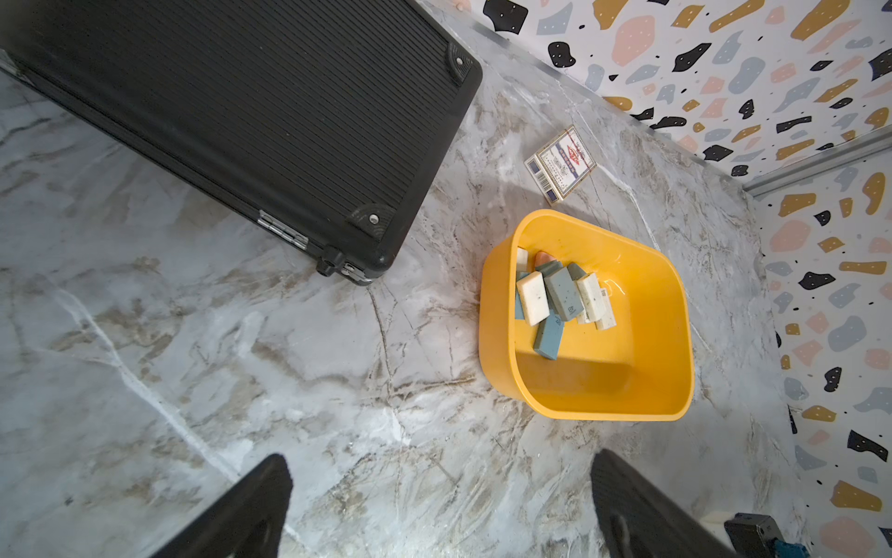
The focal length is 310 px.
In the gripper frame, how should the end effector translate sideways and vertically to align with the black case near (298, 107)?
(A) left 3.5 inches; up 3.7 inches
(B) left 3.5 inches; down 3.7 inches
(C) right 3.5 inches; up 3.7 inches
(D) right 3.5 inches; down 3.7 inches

(A)

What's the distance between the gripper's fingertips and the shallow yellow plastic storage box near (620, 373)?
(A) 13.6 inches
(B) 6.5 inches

(A)

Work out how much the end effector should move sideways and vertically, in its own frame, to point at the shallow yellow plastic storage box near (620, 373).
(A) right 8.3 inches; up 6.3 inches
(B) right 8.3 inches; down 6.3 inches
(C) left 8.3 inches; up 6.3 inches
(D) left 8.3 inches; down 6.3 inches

(B)

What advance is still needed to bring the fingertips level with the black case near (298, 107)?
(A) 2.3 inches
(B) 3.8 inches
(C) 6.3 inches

(C)

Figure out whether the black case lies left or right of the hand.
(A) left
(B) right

(A)

